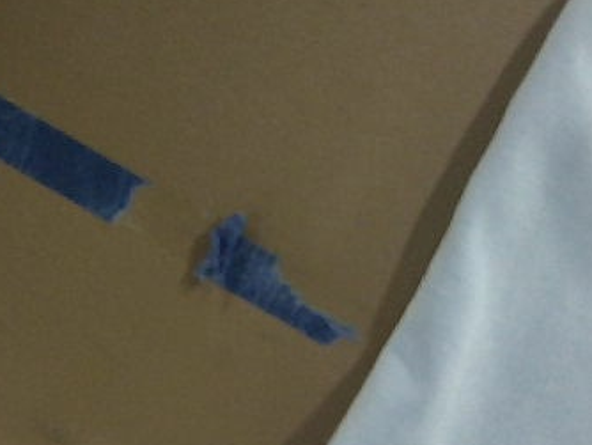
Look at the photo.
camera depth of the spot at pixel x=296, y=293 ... 17 cm.
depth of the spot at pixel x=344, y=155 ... 16 cm.
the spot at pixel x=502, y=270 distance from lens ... 17 cm.
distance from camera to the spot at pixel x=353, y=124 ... 16 cm.
